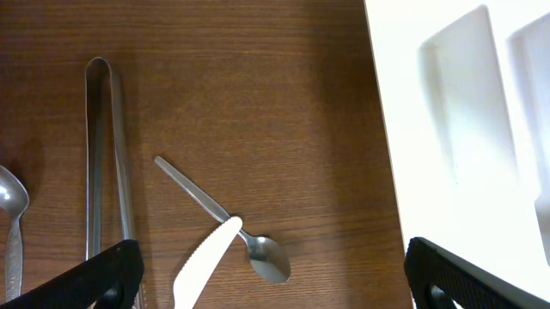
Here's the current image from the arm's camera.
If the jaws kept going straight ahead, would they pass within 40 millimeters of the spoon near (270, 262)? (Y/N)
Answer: N.
